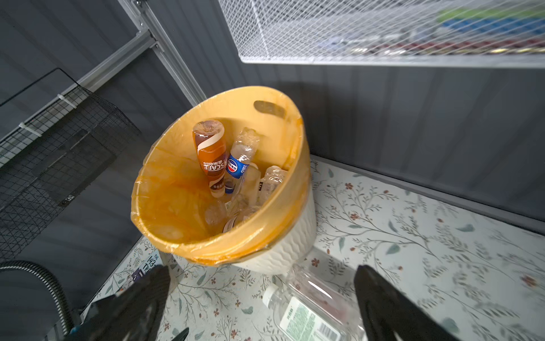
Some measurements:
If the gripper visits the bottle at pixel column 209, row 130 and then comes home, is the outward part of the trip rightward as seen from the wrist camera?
no
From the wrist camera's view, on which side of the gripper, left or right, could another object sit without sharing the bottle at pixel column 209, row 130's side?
right
